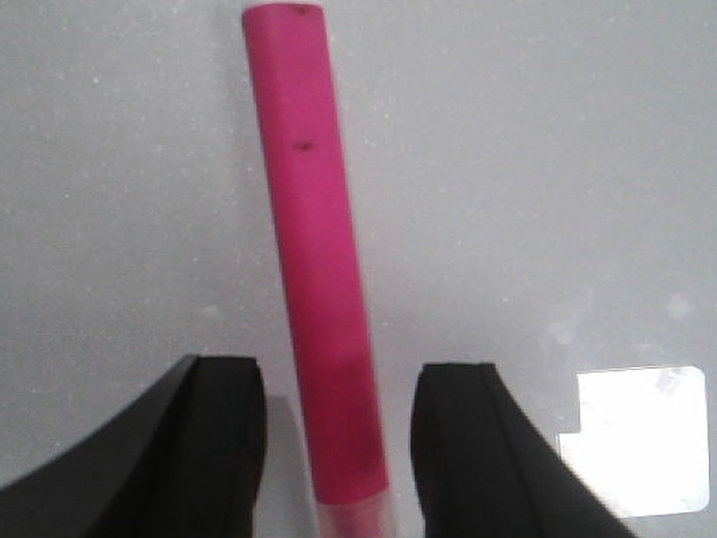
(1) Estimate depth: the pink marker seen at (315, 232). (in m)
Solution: About 0.129 metres.
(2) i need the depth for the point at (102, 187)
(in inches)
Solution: Maybe 5.3 inches.
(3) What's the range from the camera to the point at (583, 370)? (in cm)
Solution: 14.0 centimetres, roughly.
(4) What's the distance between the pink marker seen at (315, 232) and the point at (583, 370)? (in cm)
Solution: Around 6.3 centimetres, point to point.
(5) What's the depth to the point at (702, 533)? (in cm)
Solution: It's 14.3 centimetres away.
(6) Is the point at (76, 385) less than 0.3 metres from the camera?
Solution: yes
